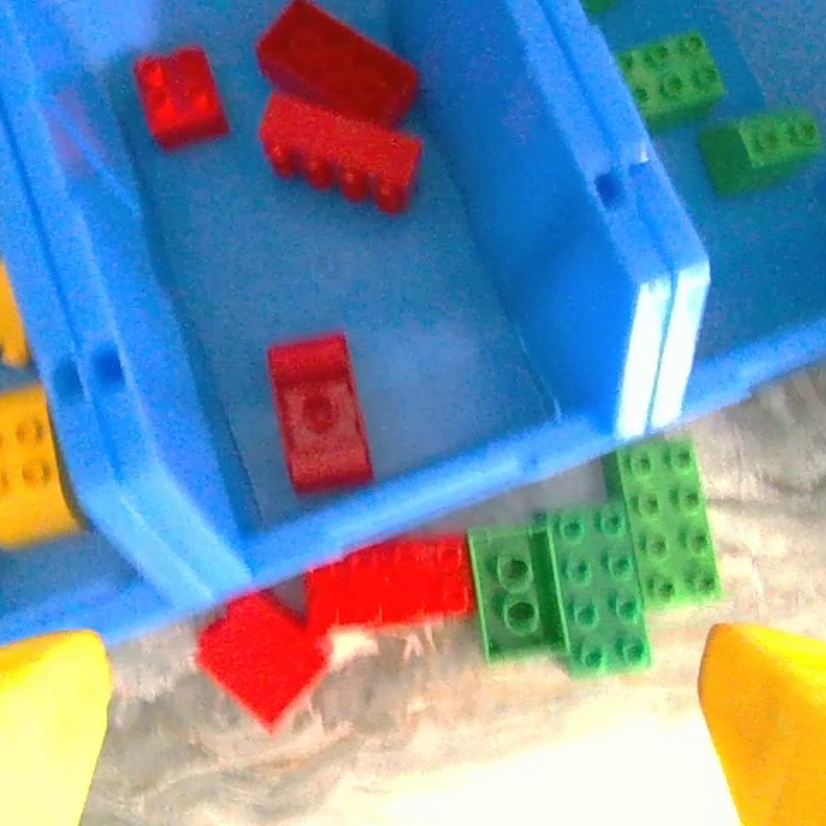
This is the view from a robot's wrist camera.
If this photo were flipped top-to-bottom, would the red lego seen at (310,52) be to the left or right of the green studded brick seen at (751,154)? Answer: Left.
If this image had been mistakenly mirrored left-to-right, on which side of the green studded brick seen at (751,154) would the red lego seen at (310,52) appear, left or right? Answer: Right.
